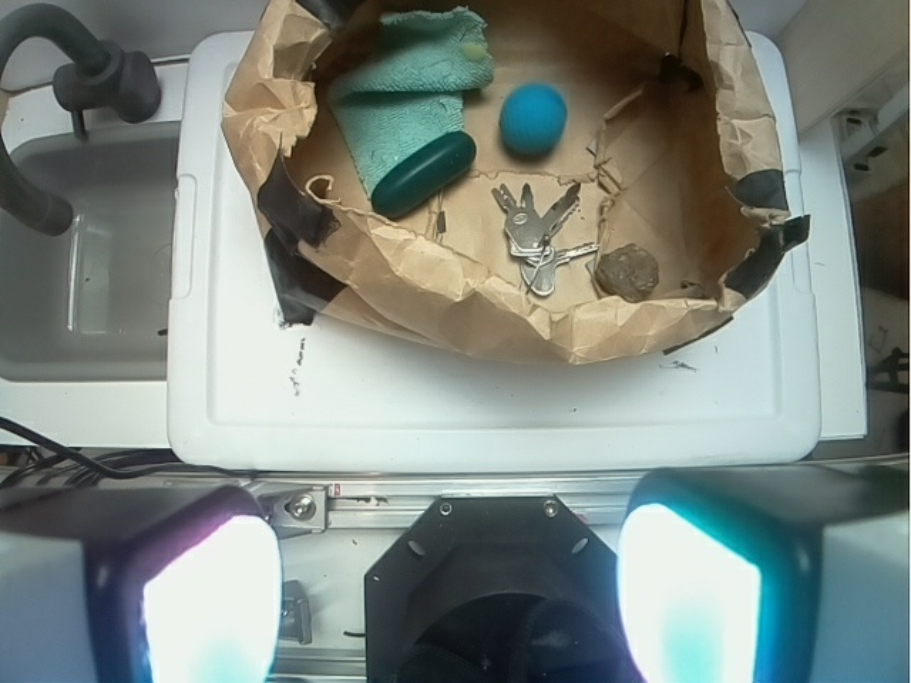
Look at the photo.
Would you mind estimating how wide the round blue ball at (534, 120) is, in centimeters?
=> 3.7 cm
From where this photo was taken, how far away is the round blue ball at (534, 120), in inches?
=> 10.2 in
